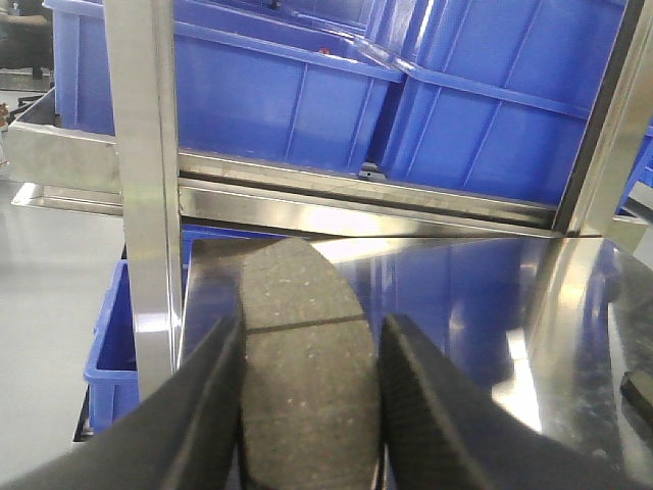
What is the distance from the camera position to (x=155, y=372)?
71.2 centimetres

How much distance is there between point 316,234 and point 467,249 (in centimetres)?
20.6

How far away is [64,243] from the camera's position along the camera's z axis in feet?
7.217

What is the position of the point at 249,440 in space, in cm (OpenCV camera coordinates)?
(-1.3, 4.2, 9.8)

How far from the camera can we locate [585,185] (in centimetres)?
72.3

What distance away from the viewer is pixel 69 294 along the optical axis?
1881mm

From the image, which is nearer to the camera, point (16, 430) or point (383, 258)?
point (383, 258)

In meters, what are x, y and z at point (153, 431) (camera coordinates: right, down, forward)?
(-0.023, 0.030, 0.072)

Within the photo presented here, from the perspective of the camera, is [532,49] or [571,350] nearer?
[571,350]

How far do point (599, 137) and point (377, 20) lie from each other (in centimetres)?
42.8

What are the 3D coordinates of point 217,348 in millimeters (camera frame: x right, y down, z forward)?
(-19, 24, 97)

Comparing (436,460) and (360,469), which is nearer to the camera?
(436,460)

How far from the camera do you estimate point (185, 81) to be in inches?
26.65

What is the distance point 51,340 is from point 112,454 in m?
1.821

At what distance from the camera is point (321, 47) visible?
0.984 metres

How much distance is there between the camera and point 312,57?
67.6 cm

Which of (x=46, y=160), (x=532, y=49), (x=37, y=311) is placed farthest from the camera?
(x=37, y=311)

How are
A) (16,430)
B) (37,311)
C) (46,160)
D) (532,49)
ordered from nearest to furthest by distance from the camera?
(46,160), (532,49), (16,430), (37,311)

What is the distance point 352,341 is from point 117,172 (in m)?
0.575

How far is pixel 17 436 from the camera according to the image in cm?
131.1

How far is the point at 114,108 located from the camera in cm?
54.3

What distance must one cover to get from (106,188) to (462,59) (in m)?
0.502

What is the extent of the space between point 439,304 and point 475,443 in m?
0.506
